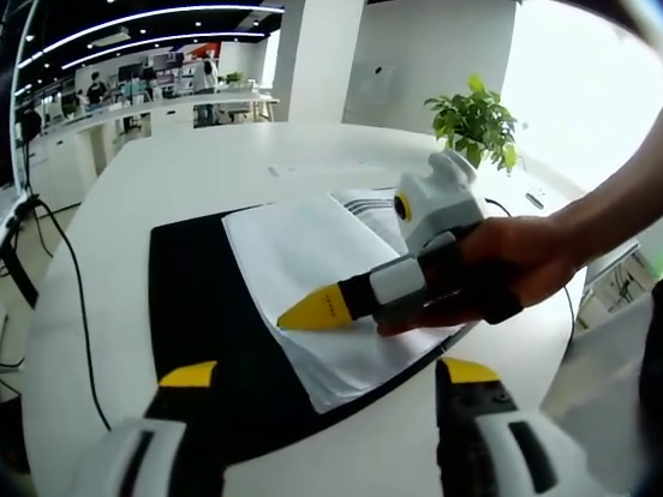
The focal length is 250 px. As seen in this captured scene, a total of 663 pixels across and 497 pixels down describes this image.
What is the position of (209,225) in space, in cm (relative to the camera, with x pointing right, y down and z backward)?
(-17.2, -3.3, -32.9)

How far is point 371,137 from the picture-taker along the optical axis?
0.96 metres

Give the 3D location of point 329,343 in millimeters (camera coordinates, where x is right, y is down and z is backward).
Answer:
(-1, 84, -212)

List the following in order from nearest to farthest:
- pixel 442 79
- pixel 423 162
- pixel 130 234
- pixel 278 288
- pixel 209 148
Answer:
pixel 278 288
pixel 130 234
pixel 209 148
pixel 423 162
pixel 442 79

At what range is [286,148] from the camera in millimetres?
663

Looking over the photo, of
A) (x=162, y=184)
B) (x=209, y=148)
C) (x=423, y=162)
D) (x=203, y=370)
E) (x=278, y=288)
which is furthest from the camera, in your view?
(x=423, y=162)

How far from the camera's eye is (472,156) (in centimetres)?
72.9

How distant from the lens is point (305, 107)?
2586 mm

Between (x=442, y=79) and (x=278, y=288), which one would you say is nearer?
(x=278, y=288)

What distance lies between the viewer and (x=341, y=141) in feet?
2.68

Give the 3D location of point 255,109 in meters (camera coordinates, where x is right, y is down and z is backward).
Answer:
(-1.148, -2.102, -3.303)

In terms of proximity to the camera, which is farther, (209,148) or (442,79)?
(442,79)

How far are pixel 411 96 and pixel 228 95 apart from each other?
2.12 metres

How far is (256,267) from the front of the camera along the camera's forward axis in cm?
27.7

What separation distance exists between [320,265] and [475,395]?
0.23 meters

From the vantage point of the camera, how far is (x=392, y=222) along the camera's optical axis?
383 mm

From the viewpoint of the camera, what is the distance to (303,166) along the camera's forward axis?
0.56m

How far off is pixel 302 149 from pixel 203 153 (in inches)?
10.78

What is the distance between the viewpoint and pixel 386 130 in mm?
1211

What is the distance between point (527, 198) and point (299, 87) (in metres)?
2.53

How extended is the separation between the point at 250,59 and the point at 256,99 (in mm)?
5131

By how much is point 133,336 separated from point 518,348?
0.42m

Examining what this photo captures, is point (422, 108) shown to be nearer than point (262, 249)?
No
